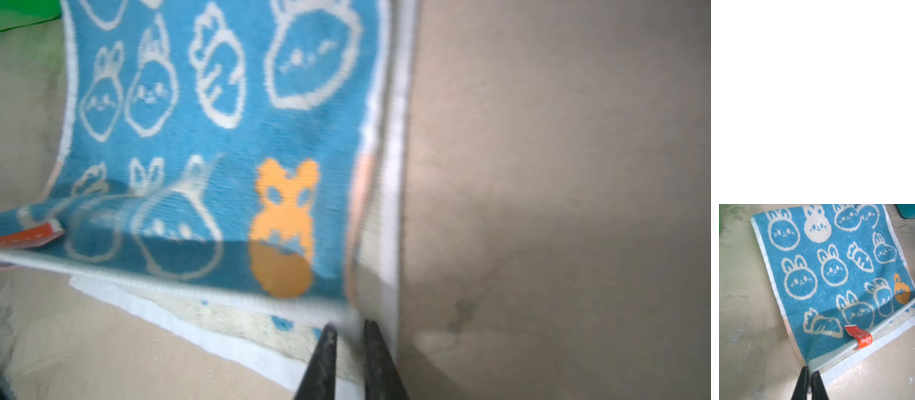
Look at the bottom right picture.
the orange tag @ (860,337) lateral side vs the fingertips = right
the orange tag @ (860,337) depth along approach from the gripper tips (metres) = 0.045
